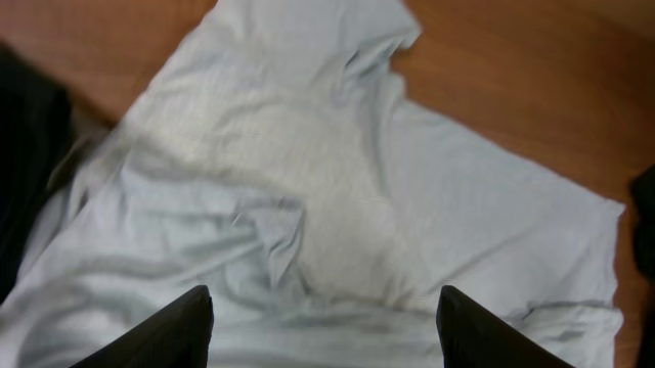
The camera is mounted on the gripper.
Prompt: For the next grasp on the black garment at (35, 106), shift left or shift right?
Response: Confirmed: left.

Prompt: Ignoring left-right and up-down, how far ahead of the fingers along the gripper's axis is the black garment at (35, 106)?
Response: About 79 millimetres along the axis.

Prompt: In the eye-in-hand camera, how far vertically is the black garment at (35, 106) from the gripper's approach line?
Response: Around 38 millimetres up, I think.

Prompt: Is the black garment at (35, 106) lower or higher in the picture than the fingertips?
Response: In the picture, the black garment at (35, 106) appears higher than the fingertips.

